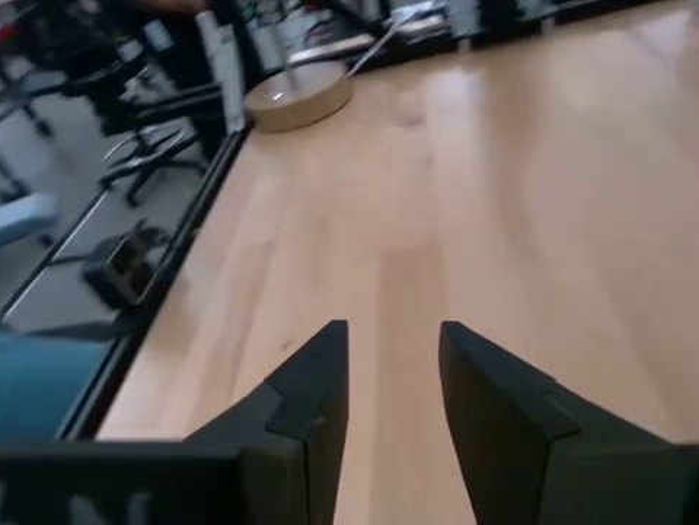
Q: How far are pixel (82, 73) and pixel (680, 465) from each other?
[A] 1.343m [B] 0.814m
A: B
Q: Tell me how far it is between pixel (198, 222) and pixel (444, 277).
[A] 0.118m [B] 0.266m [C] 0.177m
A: B
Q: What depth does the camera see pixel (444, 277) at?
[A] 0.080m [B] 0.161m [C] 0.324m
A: C
